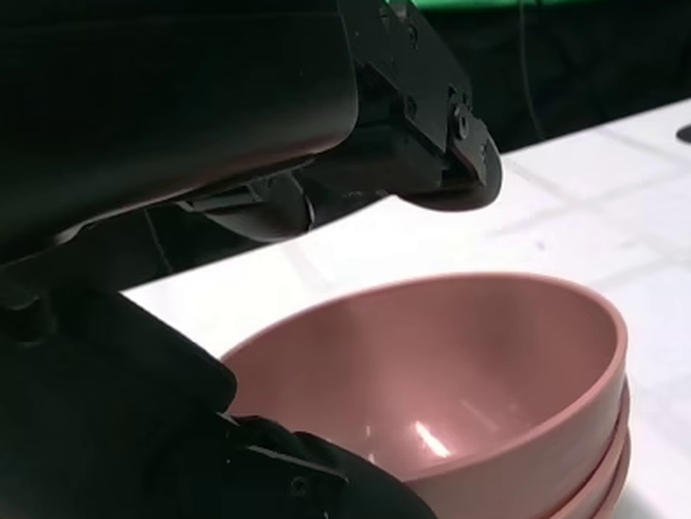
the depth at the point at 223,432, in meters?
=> About 0.101m.
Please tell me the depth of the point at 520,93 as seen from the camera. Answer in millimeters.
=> 828mm from the camera.
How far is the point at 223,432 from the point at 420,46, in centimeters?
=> The distance is about 8.2cm.
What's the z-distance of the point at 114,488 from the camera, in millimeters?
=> Looks like 92mm.
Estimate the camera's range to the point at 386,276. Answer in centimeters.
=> Somewhere near 42.1cm.
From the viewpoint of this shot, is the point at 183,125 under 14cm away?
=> yes
